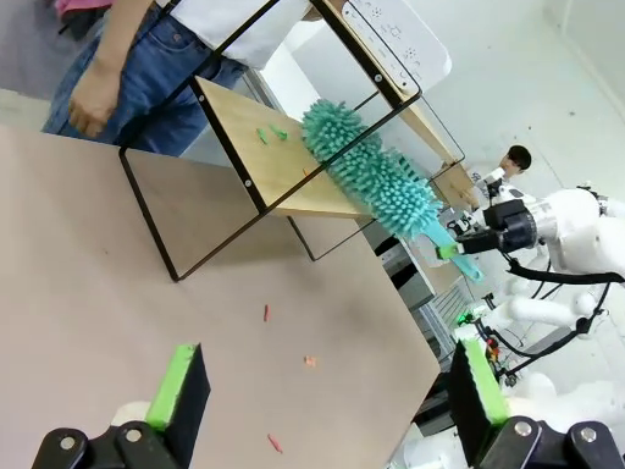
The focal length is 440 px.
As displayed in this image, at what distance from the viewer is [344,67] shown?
1.936 m

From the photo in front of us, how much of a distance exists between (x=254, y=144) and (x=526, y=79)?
326.3 cm

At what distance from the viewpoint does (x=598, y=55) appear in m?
2.558

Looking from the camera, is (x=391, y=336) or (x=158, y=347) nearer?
(x=158, y=347)

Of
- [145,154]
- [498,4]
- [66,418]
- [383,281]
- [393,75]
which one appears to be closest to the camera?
[66,418]

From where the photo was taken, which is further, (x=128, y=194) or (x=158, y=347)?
(x=128, y=194)

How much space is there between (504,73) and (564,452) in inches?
143.68

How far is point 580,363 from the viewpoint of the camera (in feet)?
8.815

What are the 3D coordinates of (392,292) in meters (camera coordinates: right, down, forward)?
(0.223, 0.161, 1.204)

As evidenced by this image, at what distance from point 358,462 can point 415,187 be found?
0.440 meters

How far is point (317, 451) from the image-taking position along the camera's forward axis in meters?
0.555

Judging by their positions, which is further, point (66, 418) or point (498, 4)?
point (498, 4)

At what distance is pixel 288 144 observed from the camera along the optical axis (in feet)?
2.077

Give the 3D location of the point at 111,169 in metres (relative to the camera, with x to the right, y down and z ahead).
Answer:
(-0.282, -0.092, 0.571)

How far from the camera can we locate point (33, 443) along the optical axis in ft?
0.917

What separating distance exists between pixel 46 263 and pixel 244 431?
292mm

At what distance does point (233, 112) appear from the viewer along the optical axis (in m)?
0.544

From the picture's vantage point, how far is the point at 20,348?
1.054 feet

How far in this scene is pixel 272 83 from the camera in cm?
120.4

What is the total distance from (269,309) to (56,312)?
35.8 cm

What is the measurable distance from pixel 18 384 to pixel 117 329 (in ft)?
0.446

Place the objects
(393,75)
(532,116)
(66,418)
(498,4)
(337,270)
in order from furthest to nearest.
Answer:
1. (532,116)
2. (498,4)
3. (337,270)
4. (393,75)
5. (66,418)

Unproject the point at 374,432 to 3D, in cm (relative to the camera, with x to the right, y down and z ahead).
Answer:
(10.5, 33.7, 69.2)
